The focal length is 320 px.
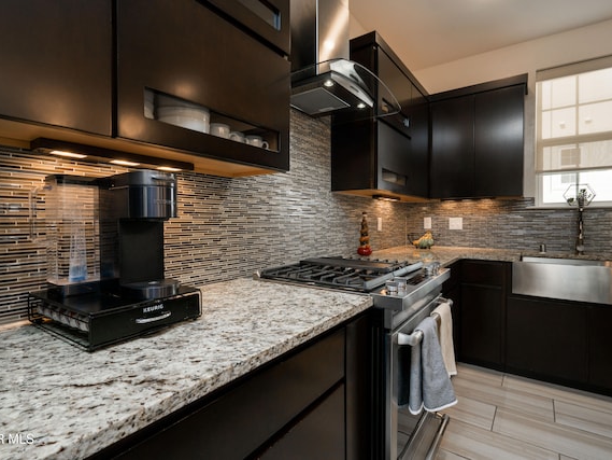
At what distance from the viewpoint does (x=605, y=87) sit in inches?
105

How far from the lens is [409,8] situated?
238 centimetres

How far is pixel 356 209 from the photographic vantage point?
2.51m

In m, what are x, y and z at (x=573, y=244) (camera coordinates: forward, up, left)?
(2.69, -0.12, -2.24)

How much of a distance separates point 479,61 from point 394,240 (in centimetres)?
192

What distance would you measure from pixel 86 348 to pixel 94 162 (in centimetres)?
62

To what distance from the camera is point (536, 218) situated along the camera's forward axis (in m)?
2.85

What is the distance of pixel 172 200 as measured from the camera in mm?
877

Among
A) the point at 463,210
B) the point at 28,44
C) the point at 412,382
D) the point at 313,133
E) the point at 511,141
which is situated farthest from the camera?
the point at 463,210

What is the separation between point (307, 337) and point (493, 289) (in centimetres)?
225

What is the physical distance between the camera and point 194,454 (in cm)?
58

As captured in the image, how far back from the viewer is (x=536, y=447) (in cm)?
167

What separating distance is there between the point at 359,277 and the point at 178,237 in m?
0.79

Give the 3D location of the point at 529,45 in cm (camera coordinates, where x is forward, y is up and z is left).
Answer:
(288, 166, -201)

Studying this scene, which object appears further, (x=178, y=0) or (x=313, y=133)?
(x=313, y=133)

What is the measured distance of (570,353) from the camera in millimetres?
2265

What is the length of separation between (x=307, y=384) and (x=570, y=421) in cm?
199

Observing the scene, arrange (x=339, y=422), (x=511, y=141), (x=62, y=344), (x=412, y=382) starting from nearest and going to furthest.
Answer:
(x=62, y=344) → (x=339, y=422) → (x=412, y=382) → (x=511, y=141)

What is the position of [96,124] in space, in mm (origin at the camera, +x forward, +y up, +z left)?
(703, 234, 466)

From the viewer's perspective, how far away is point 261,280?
59.0 inches

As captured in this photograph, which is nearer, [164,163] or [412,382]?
[164,163]

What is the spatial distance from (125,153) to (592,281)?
2.85 meters

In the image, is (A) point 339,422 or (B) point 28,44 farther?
(A) point 339,422
